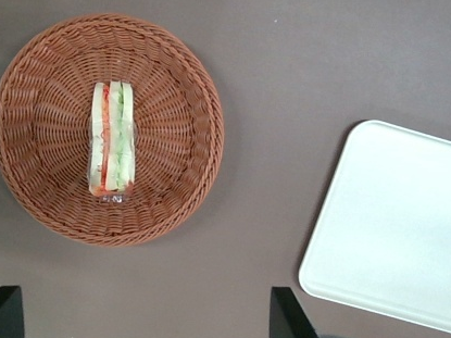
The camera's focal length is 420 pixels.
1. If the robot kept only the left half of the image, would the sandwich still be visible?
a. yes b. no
a
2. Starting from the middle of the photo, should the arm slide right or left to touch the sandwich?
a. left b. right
a
